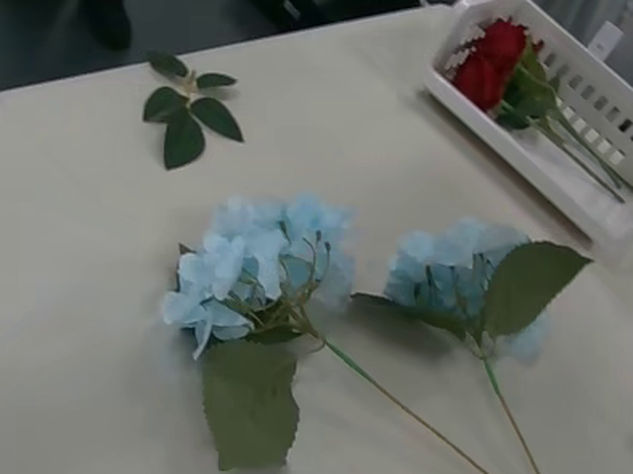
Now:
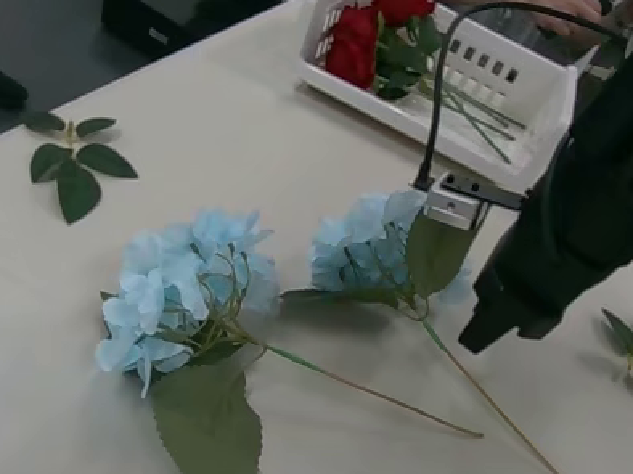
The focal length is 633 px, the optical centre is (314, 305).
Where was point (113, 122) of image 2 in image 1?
[233, 82]
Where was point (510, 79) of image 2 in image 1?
out of view
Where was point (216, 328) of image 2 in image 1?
[281, 311]
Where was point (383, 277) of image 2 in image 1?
[457, 305]
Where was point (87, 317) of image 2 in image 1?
[162, 265]
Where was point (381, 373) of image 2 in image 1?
[429, 400]
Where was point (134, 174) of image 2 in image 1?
[240, 137]
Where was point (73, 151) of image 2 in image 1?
[188, 100]
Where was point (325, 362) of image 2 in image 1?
[377, 373]
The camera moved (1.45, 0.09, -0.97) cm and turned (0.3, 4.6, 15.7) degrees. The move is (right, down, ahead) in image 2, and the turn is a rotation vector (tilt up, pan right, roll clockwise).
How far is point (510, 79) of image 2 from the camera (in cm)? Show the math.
Match in image 1: out of view, so can't triangulate
Depth ≈ 97.4 cm
